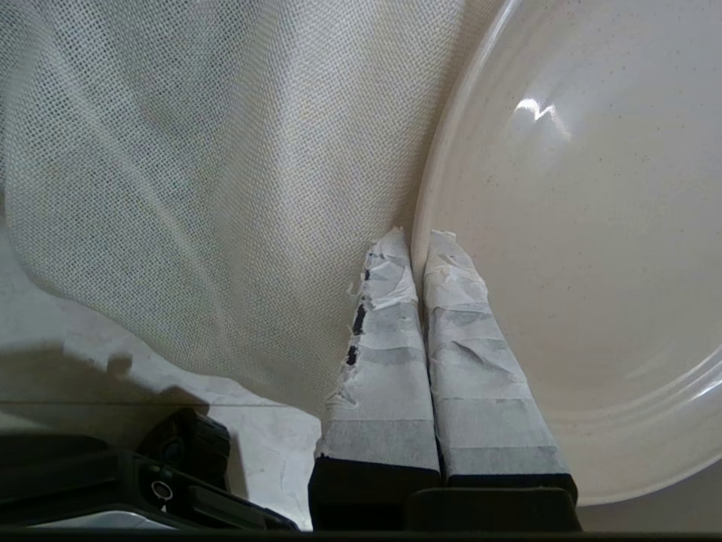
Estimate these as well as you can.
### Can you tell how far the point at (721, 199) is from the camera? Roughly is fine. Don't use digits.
Seven inches

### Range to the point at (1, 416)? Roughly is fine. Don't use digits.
Twenty-three inches

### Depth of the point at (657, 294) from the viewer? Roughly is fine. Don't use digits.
Seven inches

